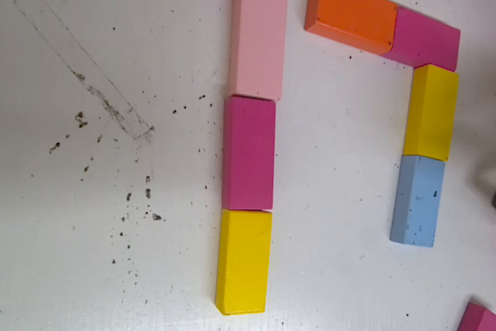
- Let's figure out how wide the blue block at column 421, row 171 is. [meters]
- I'd say 0.032 meters.
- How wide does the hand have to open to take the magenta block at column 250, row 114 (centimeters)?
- The magenta block at column 250, row 114: about 3.0 centimeters.
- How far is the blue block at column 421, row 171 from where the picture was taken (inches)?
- Around 10.3 inches.
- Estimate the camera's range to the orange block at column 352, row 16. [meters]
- I'd estimate 0.232 meters.
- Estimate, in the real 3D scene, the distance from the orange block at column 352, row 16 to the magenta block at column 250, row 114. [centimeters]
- Around 9.3 centimeters.
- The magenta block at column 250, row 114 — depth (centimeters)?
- It's about 21.2 centimeters away.
